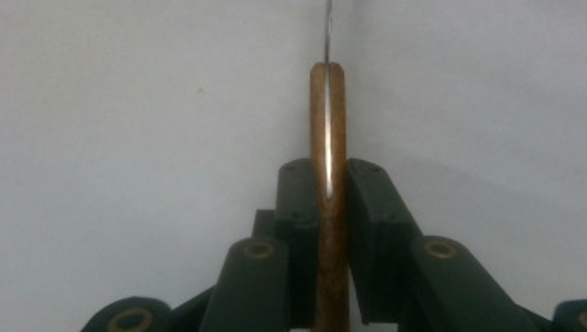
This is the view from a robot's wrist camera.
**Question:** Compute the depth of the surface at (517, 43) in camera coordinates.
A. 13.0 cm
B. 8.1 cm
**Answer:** A

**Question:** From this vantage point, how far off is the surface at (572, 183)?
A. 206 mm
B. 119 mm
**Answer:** B

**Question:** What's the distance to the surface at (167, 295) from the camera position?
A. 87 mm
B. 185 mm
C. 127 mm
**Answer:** C

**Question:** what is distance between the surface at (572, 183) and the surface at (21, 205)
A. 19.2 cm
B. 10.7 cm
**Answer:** A

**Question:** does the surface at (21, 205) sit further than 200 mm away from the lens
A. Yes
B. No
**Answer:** B

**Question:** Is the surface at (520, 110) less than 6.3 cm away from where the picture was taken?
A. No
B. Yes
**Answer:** A

